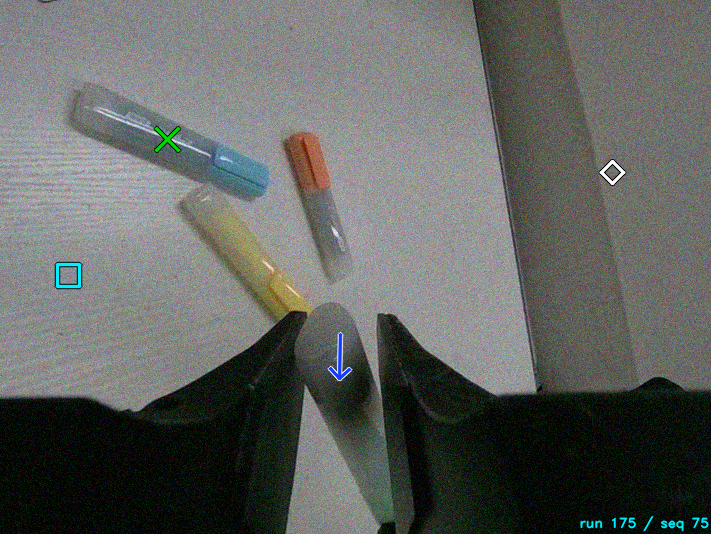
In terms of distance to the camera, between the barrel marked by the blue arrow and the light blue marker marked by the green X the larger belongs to the light blue marker.
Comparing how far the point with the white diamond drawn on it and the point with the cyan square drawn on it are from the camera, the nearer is the point with the cyan square drawn on it.
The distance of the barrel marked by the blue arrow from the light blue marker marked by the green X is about twenty centimetres.
